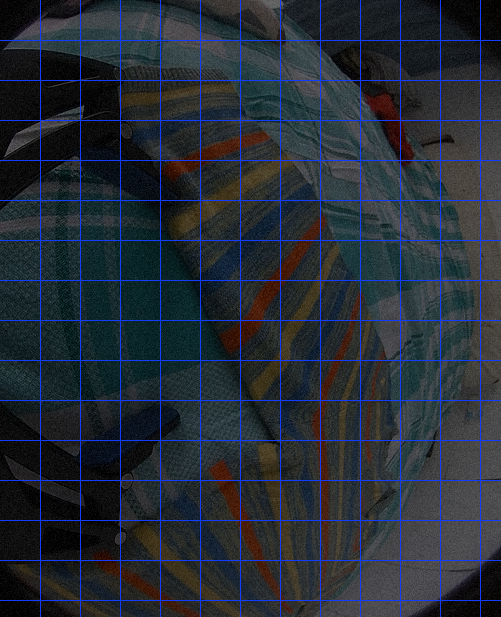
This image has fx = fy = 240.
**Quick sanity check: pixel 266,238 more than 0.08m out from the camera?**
yes

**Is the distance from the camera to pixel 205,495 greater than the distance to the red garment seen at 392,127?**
no

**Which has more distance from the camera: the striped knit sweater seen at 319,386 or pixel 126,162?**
the striped knit sweater seen at 319,386

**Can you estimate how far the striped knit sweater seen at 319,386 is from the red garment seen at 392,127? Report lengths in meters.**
1.206m

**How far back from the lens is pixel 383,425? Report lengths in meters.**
0.221m

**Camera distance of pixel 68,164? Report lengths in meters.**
0.066m

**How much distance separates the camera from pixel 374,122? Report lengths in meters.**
0.594m

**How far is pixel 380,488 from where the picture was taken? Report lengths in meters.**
0.209m

